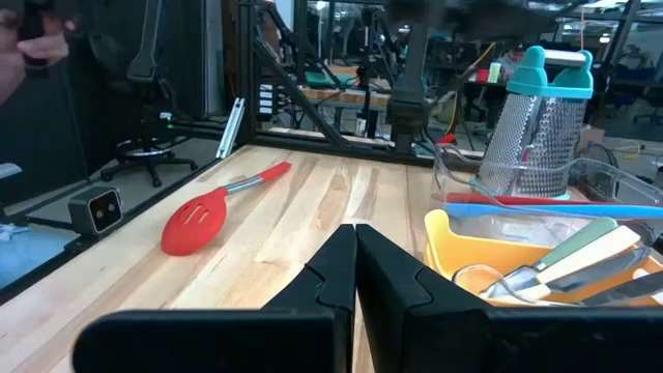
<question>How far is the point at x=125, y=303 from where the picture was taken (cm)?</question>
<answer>32.1cm.</answer>
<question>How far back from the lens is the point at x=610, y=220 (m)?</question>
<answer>0.334m.</answer>
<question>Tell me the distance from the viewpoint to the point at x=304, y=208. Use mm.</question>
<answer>528mm.</answer>
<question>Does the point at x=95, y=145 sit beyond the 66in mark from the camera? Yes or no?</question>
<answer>Yes.</answer>
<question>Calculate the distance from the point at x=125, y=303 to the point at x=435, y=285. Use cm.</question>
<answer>34.6cm.</answer>
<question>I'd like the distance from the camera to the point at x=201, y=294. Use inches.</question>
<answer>13.3in.</answer>
